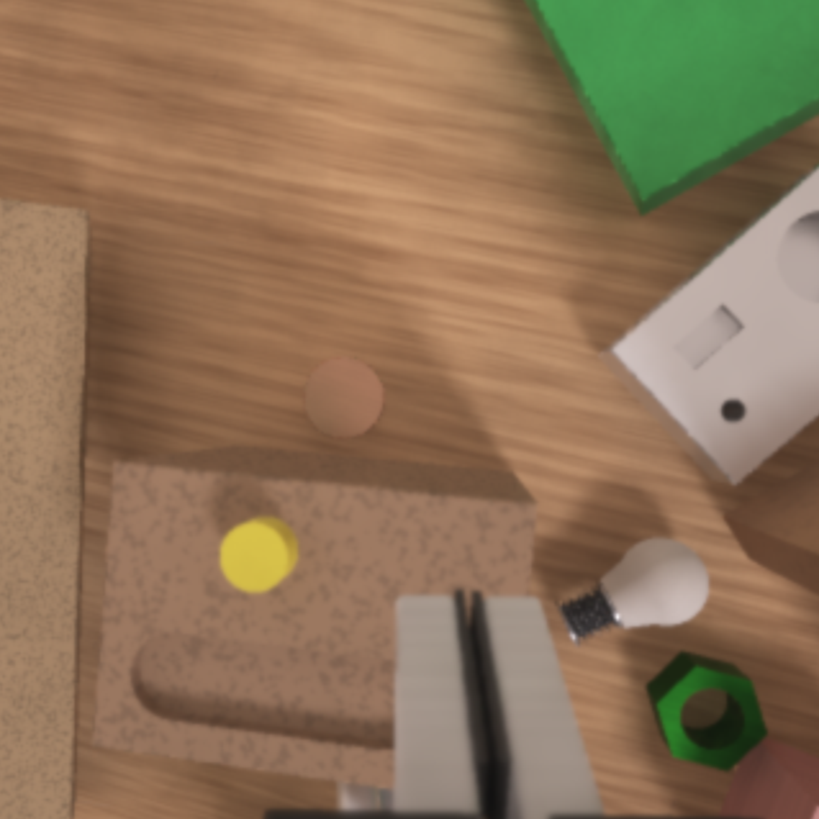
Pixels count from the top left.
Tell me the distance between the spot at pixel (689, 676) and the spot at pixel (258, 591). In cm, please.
13 cm
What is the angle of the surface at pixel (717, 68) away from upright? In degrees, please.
76°
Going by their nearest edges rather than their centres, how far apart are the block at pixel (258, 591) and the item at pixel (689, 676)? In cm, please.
4 cm
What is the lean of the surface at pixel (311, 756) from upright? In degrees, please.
89°
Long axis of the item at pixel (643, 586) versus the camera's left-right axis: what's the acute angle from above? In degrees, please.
26°
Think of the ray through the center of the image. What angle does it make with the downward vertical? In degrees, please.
5°
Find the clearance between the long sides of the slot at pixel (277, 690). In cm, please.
2 cm
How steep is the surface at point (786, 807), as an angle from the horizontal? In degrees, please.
90°
